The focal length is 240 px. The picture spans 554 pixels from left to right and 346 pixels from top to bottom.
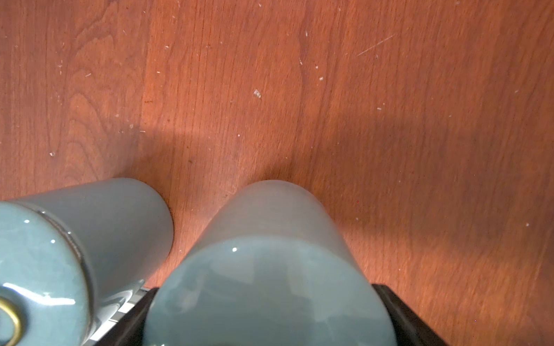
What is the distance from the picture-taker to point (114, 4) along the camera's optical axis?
0.164m

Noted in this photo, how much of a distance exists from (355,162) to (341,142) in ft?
0.055

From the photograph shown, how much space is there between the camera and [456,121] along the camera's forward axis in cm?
16.2

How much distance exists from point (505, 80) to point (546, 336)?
17.1cm

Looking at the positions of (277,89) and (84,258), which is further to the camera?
(277,89)

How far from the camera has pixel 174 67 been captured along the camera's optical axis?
166 mm

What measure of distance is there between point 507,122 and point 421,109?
0.056 m

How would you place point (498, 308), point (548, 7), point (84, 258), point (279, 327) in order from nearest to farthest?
point (279, 327) < point (84, 258) < point (548, 7) < point (498, 308)

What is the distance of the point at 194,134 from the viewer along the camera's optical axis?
171 mm

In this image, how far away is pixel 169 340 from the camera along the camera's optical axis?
62 millimetres

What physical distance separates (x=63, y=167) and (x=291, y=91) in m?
0.183

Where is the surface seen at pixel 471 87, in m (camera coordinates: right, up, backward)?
(0.129, 0.053, -0.159)

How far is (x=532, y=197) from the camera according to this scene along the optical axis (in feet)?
0.541

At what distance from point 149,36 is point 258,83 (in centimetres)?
8.6

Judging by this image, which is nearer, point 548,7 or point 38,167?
point 548,7

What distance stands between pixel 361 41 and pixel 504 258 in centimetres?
17.2

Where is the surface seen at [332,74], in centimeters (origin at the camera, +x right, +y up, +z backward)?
(3.8, 6.4, -16.2)

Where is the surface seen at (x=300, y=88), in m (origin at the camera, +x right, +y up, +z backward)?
(0.016, 0.055, -0.164)

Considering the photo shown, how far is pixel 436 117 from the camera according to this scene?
0.162m

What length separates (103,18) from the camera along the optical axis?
0.541 feet

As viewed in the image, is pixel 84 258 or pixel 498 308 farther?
pixel 498 308

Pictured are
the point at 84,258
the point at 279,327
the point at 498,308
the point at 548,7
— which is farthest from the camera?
the point at 498,308

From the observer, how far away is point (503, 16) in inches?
6.06
